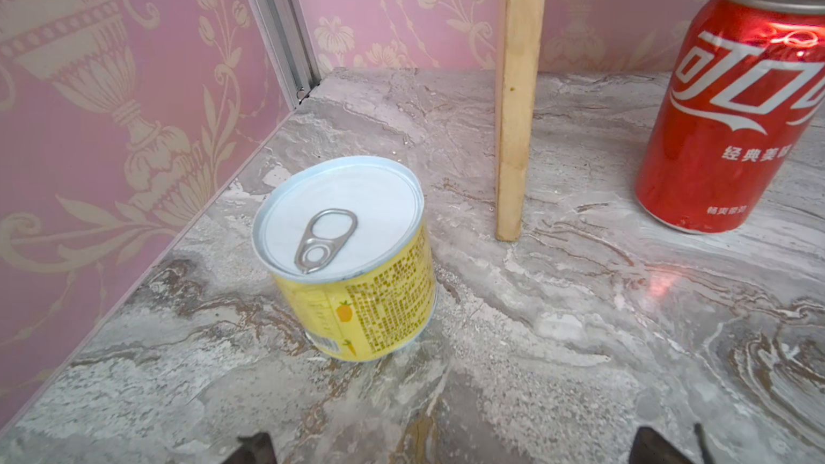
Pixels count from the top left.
In the real world, how wide is the tin at pixel (338, 237)? 6.5 cm
How much length does the tin at pixel (338, 237) have? 9.5 cm
I'm wondering how far the red cola can at pixel (771, 42) is from the tin at pixel (338, 237). 19.5 cm
What's the range from the camera to the red cola can? 14.9 cm
